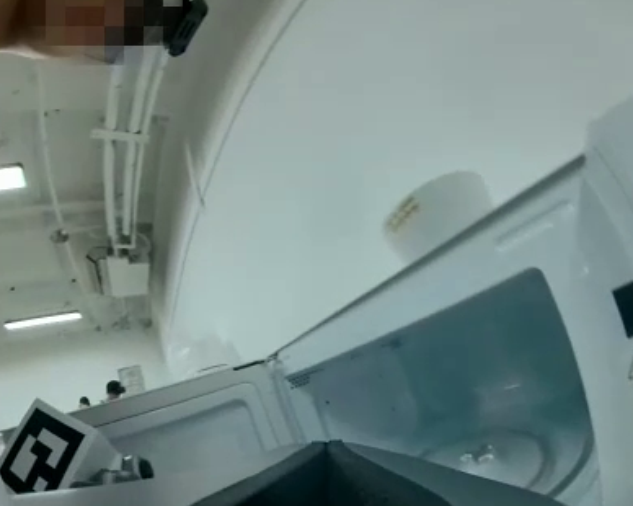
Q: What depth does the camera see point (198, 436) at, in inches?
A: Depth: 8.2 inches.
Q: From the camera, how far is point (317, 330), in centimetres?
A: The depth is 22.6 centimetres.
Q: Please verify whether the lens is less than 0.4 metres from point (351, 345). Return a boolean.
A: true
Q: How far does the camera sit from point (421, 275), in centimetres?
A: 14.7 centimetres.
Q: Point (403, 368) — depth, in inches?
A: Its depth is about 15.6 inches.
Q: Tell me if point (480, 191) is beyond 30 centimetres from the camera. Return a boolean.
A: false
